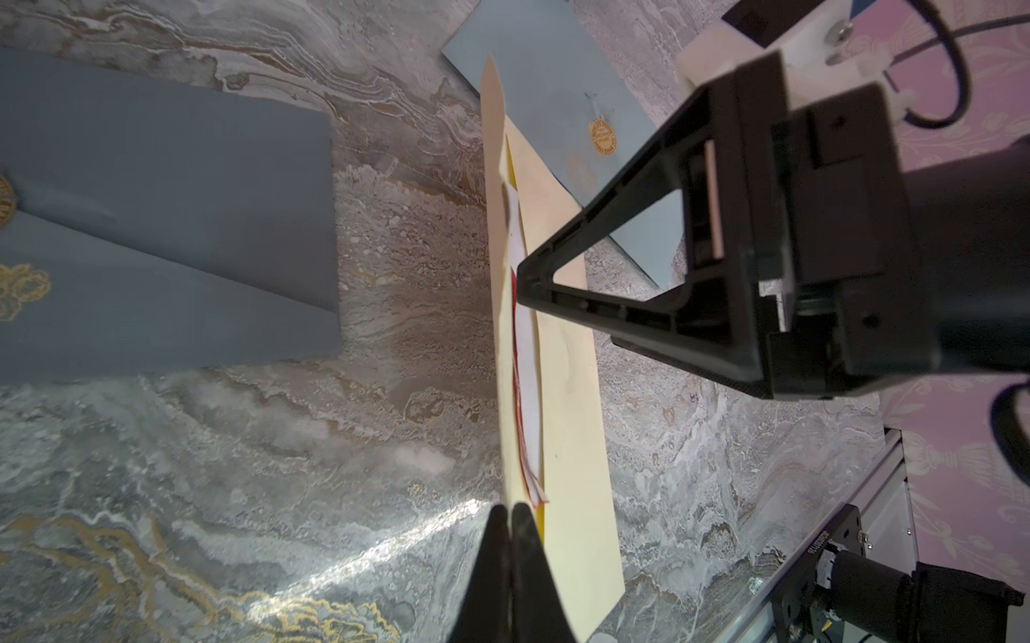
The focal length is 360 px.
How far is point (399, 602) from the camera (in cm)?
18.1
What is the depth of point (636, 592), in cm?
26.3
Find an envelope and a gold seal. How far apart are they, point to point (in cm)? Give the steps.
Envelope: pixel (169, 231), depth: about 14.3 cm
Gold seal: pixel (602, 135), depth: about 26.8 cm
Offset in the image plane: about 22.4 cm
Depth offset = 26.8 - 14.3 = 12.5 cm
Distance = sqrt(offset in the image plane^2 + depth offset^2) = sqrt(22.4^2 + 12.5^2) = 25.7 cm
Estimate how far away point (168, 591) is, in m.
0.139
